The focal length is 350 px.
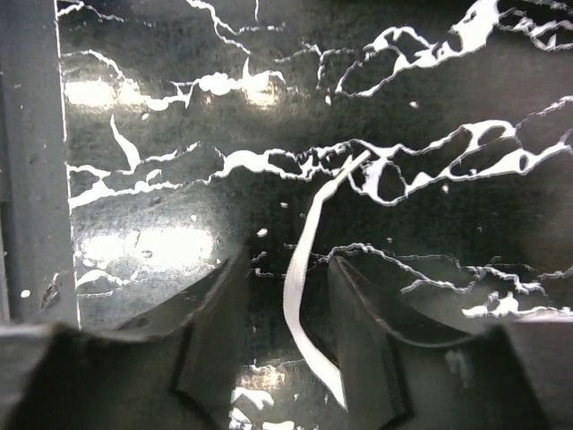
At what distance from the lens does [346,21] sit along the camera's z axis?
5.73 inches

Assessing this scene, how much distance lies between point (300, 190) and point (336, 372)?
7.9 cm

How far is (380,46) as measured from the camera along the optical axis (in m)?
0.147

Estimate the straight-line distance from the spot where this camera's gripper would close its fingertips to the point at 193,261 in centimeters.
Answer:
4.0

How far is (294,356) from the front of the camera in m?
0.160

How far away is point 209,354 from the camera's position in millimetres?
63

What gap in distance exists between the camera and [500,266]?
161mm

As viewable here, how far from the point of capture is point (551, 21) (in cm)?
15.1

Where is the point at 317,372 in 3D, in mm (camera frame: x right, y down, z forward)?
(13, 71, 161)

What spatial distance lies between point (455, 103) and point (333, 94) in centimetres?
5.4

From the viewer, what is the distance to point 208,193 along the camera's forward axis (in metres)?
0.150

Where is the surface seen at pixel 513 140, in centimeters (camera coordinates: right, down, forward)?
(10.0, -3.5, 15.5)

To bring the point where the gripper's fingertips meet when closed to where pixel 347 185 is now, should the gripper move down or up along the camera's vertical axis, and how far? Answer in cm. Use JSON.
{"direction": "up", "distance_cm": 3.4}

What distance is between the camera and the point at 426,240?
158 mm

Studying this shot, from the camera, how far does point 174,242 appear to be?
0.151 meters

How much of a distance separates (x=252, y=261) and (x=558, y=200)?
14.2 cm

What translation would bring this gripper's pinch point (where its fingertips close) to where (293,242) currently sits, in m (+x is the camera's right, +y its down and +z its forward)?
(0.003, -0.009, 0.005)

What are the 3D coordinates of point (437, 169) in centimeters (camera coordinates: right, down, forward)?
(6.5, -2.2, 15.5)

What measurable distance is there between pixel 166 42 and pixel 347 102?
0.258 feet

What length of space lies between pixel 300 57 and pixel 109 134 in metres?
0.086

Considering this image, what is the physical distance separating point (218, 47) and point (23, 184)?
0.331 feet

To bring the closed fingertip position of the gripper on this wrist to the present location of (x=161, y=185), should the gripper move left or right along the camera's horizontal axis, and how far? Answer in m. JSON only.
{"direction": "left", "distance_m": 0.053}
